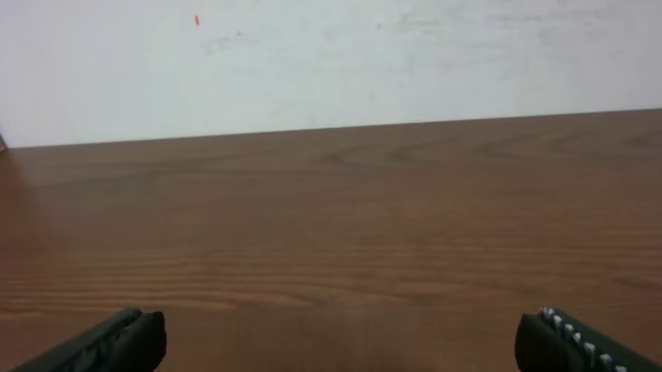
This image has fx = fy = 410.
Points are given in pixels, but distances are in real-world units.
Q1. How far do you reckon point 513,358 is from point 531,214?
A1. The distance from point 513,358 to point 531,214 is 176 mm.

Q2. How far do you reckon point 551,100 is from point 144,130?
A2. The distance from point 551,100 to point 144,130 is 612 mm.

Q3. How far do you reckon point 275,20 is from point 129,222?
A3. The distance from point 275,20 to point 129,222 is 312 mm.

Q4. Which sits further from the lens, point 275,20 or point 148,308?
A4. Comparing point 148,308 with point 275,20, the object at greater depth is point 275,20.

